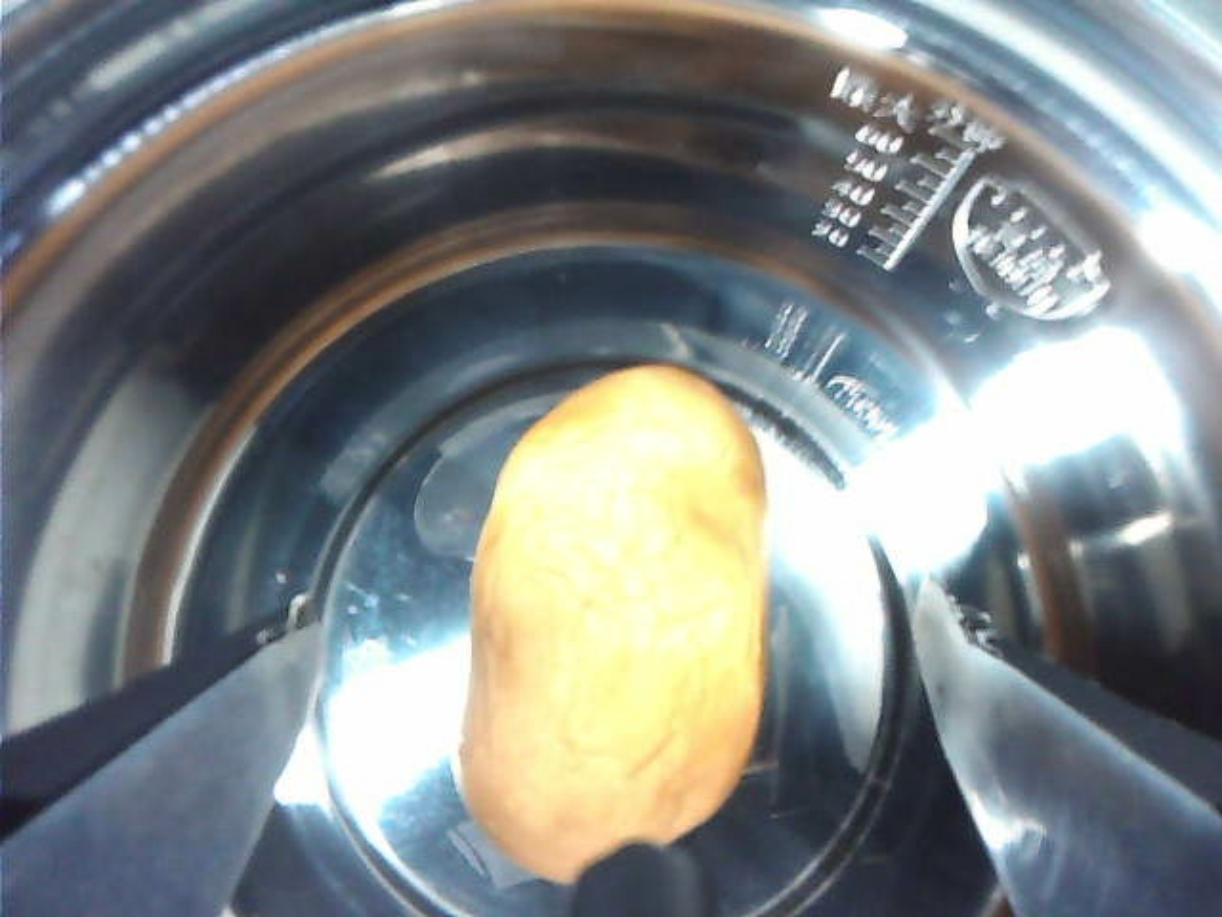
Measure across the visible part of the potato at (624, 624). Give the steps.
Physical size ≈ 4.6 cm
Edges: (473, 614), (765, 634)
Size in pixels = √((765 - 473)² + (634 - 614)²) = 293 px
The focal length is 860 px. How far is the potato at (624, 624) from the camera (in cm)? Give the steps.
Distance from the camera = focal length × physical size / size in pixels = 860 × 4.6 / 293 = 13.5 cm
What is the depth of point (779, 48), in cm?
13.6
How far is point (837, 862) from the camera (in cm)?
18.6
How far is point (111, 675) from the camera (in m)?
0.16
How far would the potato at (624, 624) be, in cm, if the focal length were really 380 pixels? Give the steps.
Distance from the camera = focal length × physical size / size in pixels = 380 × 4.6 / 293 = 6.0 cm
